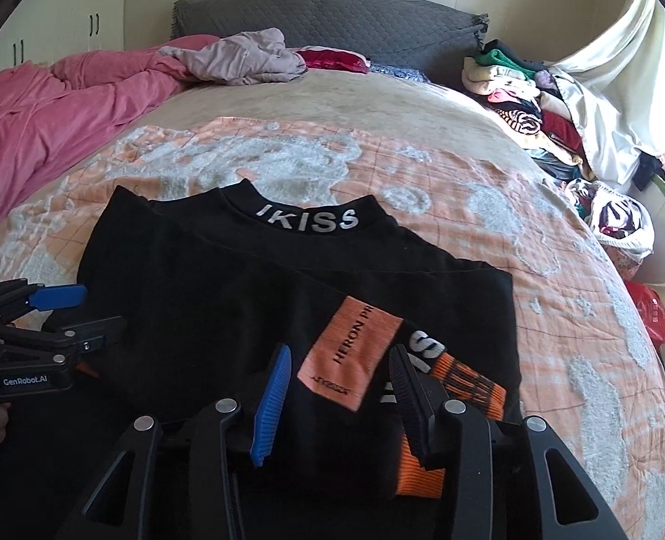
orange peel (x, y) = Not in frame.
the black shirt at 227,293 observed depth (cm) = 18
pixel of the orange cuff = 421,477
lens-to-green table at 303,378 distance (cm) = Green table not visible.
